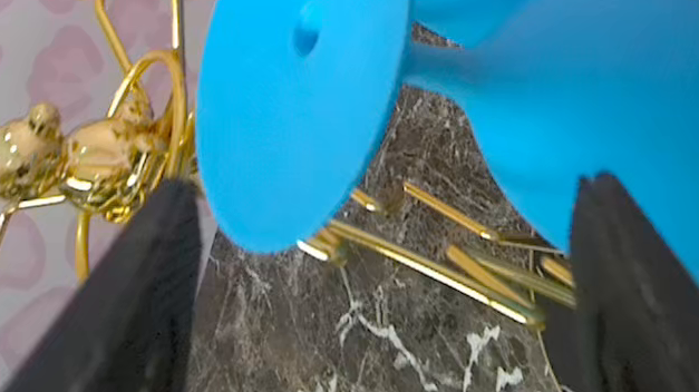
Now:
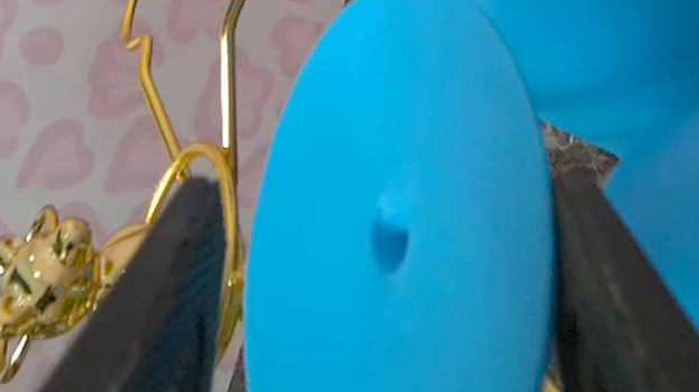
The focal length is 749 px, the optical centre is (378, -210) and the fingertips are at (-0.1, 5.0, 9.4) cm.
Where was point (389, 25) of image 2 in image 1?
out of view
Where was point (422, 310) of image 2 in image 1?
[326, 81]
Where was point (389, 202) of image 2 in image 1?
[308, 11]
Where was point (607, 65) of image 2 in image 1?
out of view
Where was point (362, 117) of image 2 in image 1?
out of view
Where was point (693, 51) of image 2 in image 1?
out of view
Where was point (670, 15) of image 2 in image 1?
out of view
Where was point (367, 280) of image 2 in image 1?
[289, 65]
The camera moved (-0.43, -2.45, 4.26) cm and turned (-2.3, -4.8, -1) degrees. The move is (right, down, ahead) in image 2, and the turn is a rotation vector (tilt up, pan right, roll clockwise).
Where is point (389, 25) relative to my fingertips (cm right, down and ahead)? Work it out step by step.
Same point in image 1: out of view, so can't triangulate
Estimated depth ≈ 13.1 cm
Right of the camera ≈ 0.2 cm
Down from the camera ≈ 3.8 cm
Offset = (right, down, depth) − fingertips = (0.2, 3.8, 13.1) − (-0.1, 5.0, 9.4) = (0.3, -1.2, 3.7) cm
Is that point where the fingertips would close? no
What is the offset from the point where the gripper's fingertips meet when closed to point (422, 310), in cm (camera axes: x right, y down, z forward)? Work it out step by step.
Same point in image 1: (326, 81)
Lens distortion: small
With the camera's turn undone = (326, 81) rotated by (2.3, 4.8, 1) degrees = (384, 46)
Parallax in y = 46 − 310 = -264 px
Pixels from centre = 46 − (-210) = 256 px
Depth = (focal length × move down − pixels from centre × move ahead) ÷ parallax = (749 × (-2.45) − 256 × 4.26) ÷ (-264) = (-1835.05 − 1090.56) ÷ (-264) = -2925.61 ÷ (-264) = 11.1 cm
Right of the camera ≈ 0.7 cm
Down from the camera ≈ 7.2 cm
Offset = (right, down, depth) − fingertips = (0.7, 7.2, 11.1) − (-0.1, 5.0, 9.4) = (0.8, 2.2, 1.7) cm
Is that point where the fingertips would close? no
